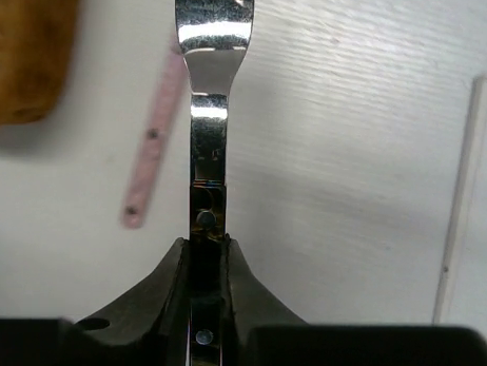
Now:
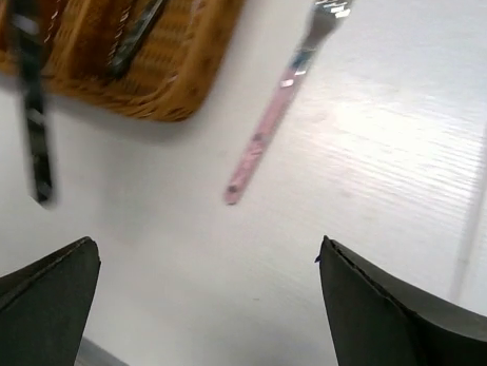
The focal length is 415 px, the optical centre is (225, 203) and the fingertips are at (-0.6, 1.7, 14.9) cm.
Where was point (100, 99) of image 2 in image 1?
out of view
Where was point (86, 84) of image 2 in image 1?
out of view
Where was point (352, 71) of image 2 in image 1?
[269, 15]
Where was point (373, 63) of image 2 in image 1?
[299, 0]
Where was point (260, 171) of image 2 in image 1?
[165, 180]
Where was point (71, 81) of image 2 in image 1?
out of view
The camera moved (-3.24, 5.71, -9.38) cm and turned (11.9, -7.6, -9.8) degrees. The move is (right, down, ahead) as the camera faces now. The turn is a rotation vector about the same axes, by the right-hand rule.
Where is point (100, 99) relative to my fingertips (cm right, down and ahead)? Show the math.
In image 1: out of view, so can't triangulate
Estimated depth ≈ 31.1 cm
Right of the camera = (x − centre x) × depth ÷ focal length = (100 − 225) × 31.1 ÷ 415 = -9.4 cm
Down from the camera = (y − centre y) × depth ÷ focal length = (99 − 203) × 31.1 ÷ 415 = -7.8 cm
Offset = (right, down, depth) − fingertips = (-9.4, -7.8, 31.1) − (-0.6, 1.7, 14.9) = (-8.8, -9.5, 16.2) cm
Between the fingers? no
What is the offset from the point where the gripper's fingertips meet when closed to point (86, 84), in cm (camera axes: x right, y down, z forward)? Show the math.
In image 1: out of view, so can't triangulate
Estimated depth ≈ 31.8 cm
Right of the camera = (x − centre x) × depth ÷ focal length = (86 − 225) × 31.8 ÷ 415 = -10.7 cm
Down from the camera = (y − centre y) × depth ÷ focal length = (84 − 203) × 31.8 ÷ 415 = -9.1 cm
Offset = (right, down, depth) − fingertips = (-10.7, -9.1, 31.8) − (-0.6, 1.7, 14.9) = (-10.1, -10.8, 16.9) cm
Between the fingers? no
